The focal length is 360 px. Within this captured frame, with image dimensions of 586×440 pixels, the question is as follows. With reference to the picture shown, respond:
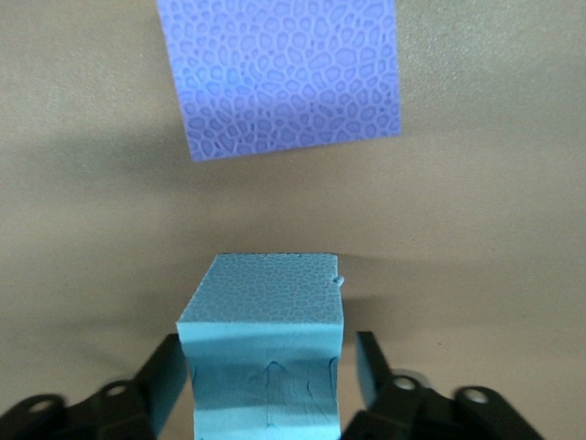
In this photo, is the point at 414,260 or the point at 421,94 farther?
the point at 414,260

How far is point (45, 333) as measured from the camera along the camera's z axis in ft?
0.610

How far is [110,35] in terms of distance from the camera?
0.139 meters

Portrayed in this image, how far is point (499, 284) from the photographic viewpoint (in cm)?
16.2

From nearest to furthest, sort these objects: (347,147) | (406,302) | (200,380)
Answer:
(200,380) → (347,147) → (406,302)

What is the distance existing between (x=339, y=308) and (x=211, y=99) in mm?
85

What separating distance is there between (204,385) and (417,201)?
0.111 meters

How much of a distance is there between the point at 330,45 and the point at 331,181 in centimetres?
5.3

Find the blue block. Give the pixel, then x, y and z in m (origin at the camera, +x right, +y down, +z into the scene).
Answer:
(261,357), at (-0.011, 0.046, 0.119)

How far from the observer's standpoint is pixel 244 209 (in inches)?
6.21

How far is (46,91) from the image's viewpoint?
14.7 cm

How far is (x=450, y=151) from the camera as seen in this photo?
0.476ft

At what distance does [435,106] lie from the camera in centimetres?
14.0

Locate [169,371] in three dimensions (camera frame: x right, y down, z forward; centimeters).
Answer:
(-4.9, 5.8, 13.6)

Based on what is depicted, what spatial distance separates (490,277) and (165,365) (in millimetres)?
144

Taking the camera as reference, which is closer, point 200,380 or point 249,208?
point 200,380

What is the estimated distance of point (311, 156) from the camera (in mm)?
149

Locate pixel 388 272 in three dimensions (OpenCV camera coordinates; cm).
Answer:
(4.3, 2.4, 16.4)

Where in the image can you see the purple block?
(285, 73)
